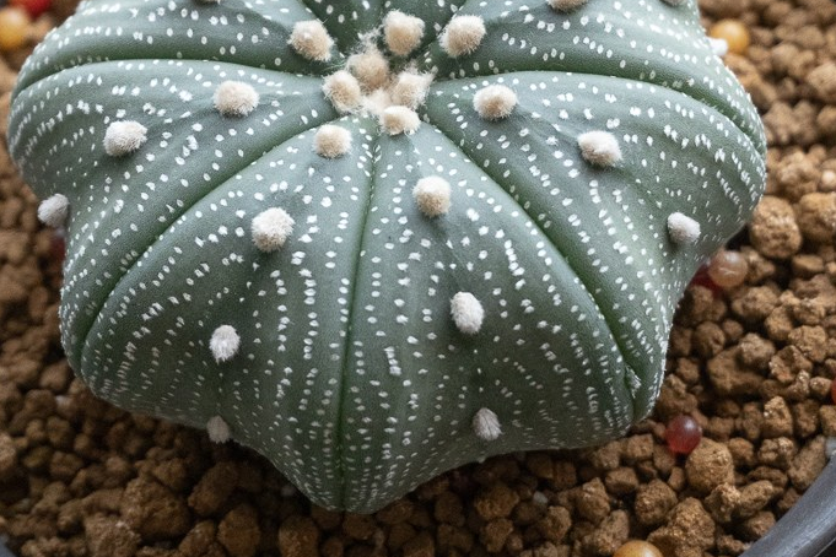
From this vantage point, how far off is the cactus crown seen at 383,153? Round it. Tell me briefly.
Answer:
About 20 cm from the camera.
